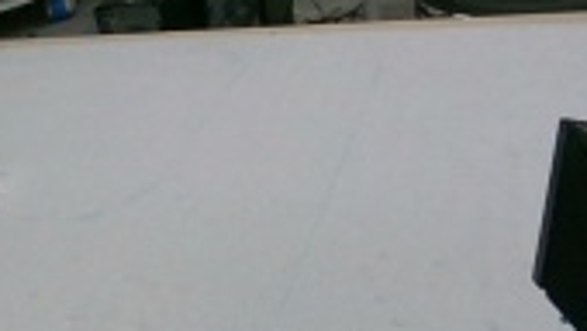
Tell me the distance from the viewpoint to the spot at <177, 284>. Give it in m.

0.246

If I'm looking through this camera, how far away is the spot at <409, 94>, in m?

0.353

Estimate, in the real 3D scene, the distance from the spot at <454, 167> to the spot at <533, 325>. Give it in m.

0.089

How far from the camera would you say the spot at <295, 212> is, in m?

0.278

Camera-to-spot at <22, 101> range, in m?

0.410

I need the actual distance from the spot at <226, 232> to the spot at <295, 212>, not the on-screen one. Give it in m.

0.027

